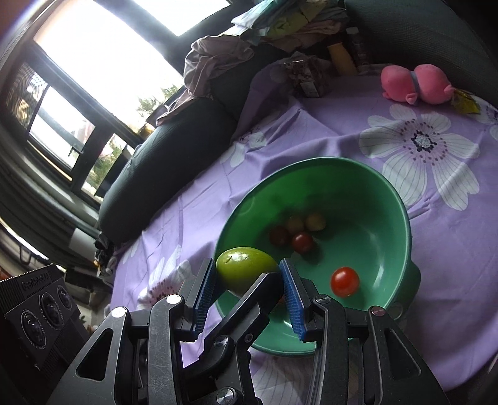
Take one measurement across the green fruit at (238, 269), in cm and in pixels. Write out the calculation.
Real size ≈ 3.1 cm
Opposite edges: (222, 281), (263, 252)
Size in the image = √((263 − 222)² + (281 − 252)²) = 50 px
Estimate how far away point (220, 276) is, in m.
0.112
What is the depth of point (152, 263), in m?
0.444
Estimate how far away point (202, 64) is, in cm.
43.9
